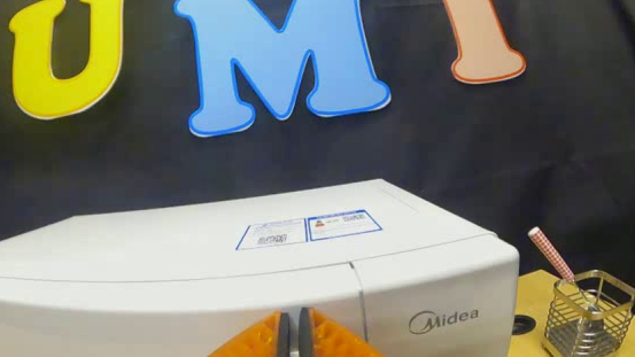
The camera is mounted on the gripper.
How much distance separates the camera from point <33, 193>? [centimeters]
Answer: 58.8 cm.
Tell me how far it is between point <396, 158> and point <33, 193>. [centimeters]
Answer: 68.8 cm.
Point <384, 45> to point <237, 316>, how far? [centimeters]
Answer: 56.5 cm.
I'm wondering how far point <245, 1> is from point <218, 7>. [centimeters]
Answer: 4.8 cm.
the depth at point <245, 1>? [centimeters]
Answer: 57.4 cm.
